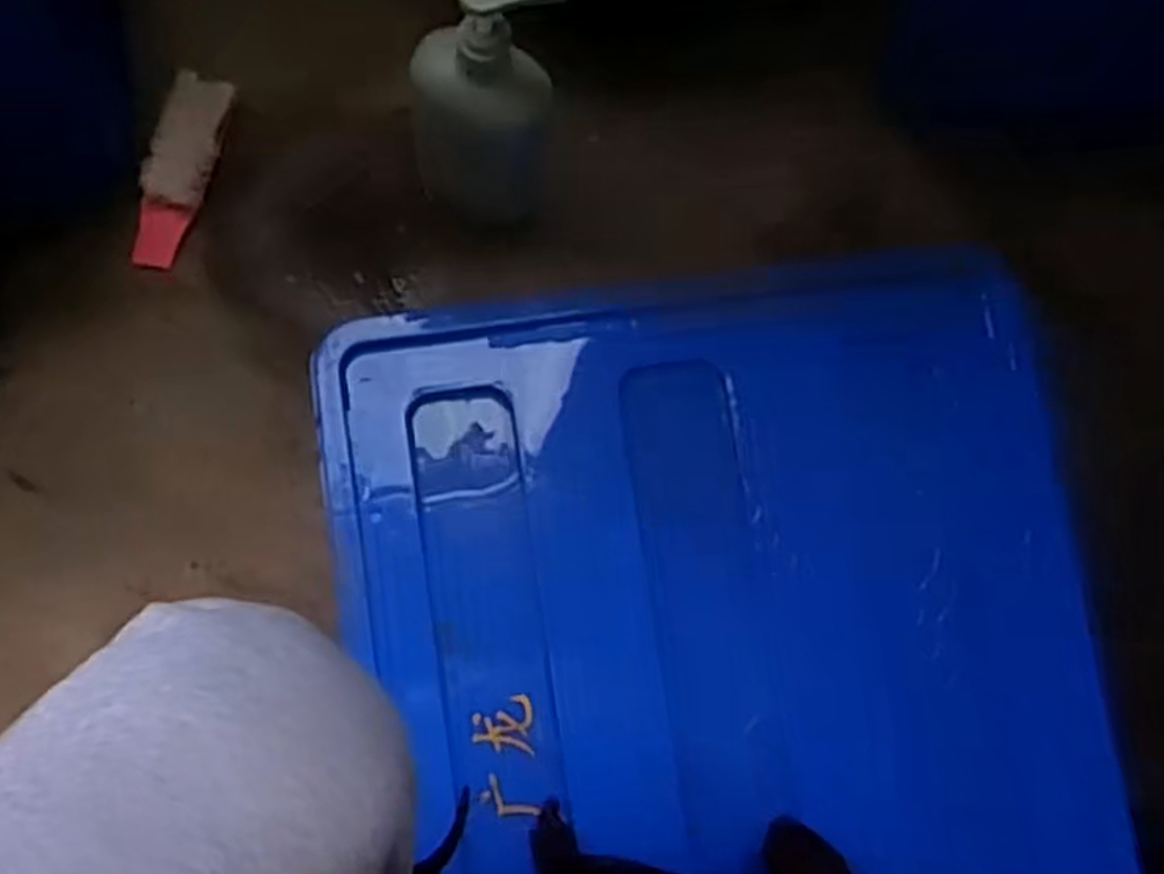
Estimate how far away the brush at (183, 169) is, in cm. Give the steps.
Edge pixels: (209, 79), (142, 268)
True span parallel to the image plane ≈ 14.3 cm
Span in pixels = sqrt((209 - 142)^2 + (268 - 79)^2) = 201 px
Focal length ≈ 1030 px
Distance = focal length * true span / span in pixels = 1030 * 14.3 / 201 = 73.3 cm
